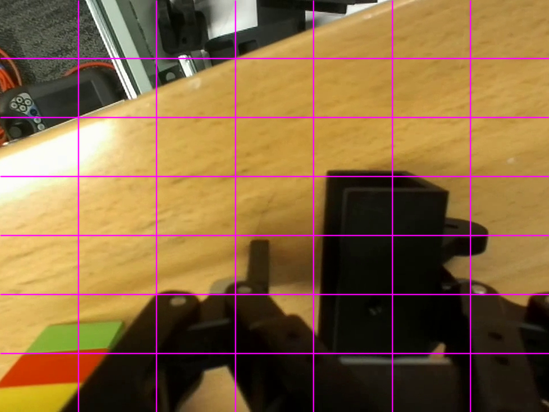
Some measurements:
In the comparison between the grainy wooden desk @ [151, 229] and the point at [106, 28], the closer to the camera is the grainy wooden desk @ [151, 229].
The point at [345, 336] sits five inches from the camera.
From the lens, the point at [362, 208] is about five inches away.
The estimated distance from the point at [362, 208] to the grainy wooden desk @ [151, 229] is three inches.
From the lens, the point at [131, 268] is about six inches away.
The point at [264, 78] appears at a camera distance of six inches.
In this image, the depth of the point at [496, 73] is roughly six inches.
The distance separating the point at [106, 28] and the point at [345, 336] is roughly twelve inches.
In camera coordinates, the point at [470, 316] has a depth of four inches.
